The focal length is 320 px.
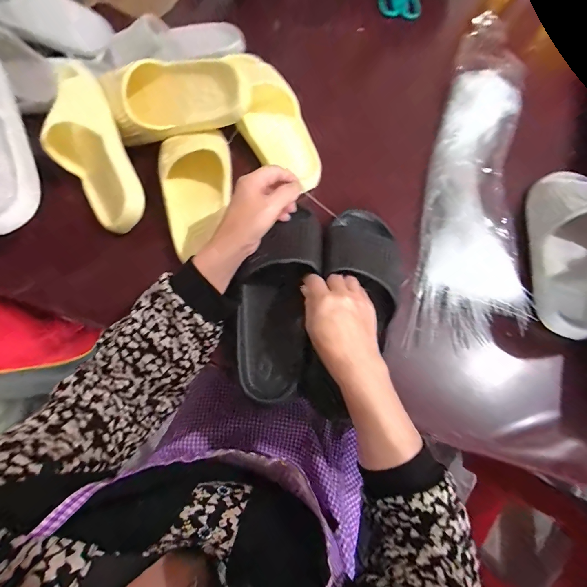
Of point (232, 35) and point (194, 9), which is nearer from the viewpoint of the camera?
point (232, 35)

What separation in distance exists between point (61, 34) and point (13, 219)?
1.594 ft

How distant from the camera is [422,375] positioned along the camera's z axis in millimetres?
424

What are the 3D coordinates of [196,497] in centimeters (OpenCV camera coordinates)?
(-8.3, 17.4, 27.4)

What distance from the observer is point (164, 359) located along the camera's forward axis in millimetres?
357

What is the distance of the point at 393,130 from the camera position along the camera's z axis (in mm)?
1020

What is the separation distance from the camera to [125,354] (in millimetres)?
341

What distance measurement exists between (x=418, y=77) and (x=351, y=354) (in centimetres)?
94.3

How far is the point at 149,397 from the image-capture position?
1.171 feet

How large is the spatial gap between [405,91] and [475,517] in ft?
4.156

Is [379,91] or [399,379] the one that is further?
[379,91]

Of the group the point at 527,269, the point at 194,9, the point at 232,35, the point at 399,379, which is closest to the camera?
the point at 399,379

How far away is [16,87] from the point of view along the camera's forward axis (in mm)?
505

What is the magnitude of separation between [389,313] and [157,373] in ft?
0.944

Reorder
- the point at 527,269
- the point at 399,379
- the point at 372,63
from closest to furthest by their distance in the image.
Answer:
1. the point at 399,379
2. the point at 527,269
3. the point at 372,63

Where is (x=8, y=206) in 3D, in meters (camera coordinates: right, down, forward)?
(-0.330, -0.101, 0.367)

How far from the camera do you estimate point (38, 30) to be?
0.590 meters

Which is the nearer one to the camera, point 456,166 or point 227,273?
point 227,273

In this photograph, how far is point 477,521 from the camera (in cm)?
92.8

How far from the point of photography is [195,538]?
0.249 meters

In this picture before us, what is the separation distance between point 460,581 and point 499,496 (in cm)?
86.4

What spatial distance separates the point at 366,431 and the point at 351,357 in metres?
0.078

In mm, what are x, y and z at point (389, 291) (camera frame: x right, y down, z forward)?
(118, -2, 392)
